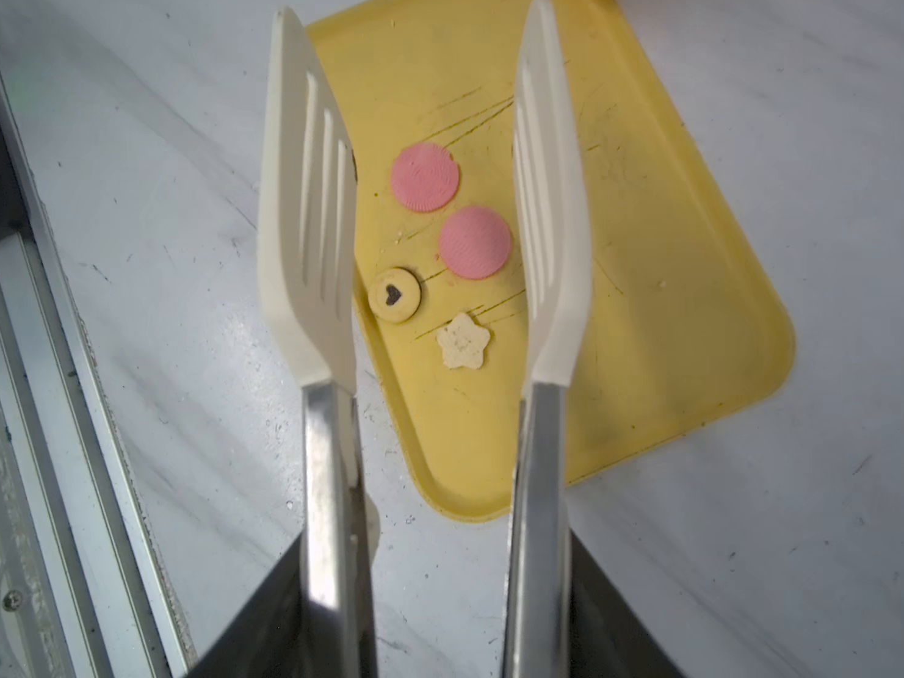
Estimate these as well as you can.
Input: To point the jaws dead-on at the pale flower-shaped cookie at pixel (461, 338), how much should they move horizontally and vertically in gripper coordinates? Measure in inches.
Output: 0.5 inches right, 1.2 inches down
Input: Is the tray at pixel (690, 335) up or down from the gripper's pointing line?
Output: down
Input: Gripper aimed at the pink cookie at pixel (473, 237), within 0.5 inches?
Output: nope
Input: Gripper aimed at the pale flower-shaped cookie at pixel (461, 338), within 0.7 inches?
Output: nope
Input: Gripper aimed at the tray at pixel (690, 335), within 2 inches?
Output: nope
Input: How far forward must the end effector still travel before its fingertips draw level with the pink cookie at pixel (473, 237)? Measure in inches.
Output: 7.0 inches
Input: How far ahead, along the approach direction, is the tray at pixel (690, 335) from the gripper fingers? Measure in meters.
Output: 0.143 meters
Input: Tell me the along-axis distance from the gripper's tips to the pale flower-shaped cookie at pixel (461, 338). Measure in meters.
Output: 0.141 meters
